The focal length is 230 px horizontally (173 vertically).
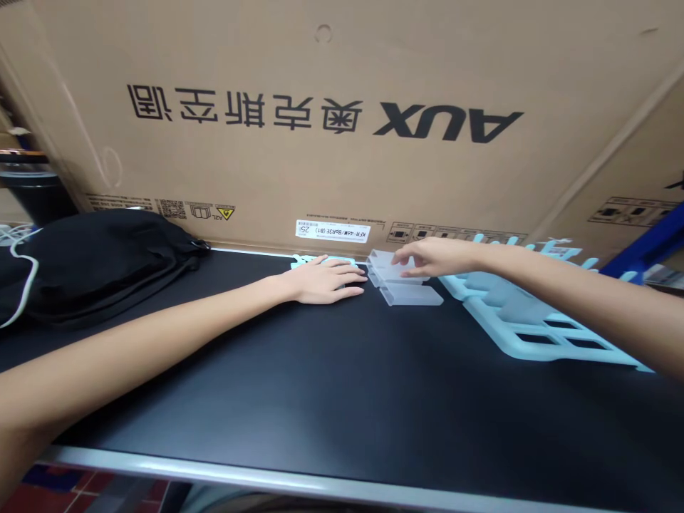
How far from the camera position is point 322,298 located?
0.321 meters

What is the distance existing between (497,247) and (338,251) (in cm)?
28.7

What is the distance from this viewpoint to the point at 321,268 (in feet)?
1.214

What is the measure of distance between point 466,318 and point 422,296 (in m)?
0.073

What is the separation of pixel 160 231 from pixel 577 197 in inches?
28.17

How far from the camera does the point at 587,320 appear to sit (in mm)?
226

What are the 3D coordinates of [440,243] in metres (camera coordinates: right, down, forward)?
(0.132, -0.023, 0.333)

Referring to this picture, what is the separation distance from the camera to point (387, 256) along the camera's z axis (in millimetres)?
440

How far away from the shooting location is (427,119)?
1.135ft

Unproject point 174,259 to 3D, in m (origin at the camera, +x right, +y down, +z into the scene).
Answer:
(-0.300, 0.007, 0.368)

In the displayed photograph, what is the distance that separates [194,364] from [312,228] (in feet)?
1.084

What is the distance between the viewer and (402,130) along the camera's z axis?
1.148ft

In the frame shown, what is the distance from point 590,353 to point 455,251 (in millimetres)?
215

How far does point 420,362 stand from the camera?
0.277 metres

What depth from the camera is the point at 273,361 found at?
24.0 centimetres

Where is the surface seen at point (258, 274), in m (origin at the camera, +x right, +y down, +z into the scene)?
(-0.177, 0.051, 0.451)

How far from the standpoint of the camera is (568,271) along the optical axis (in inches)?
9.31
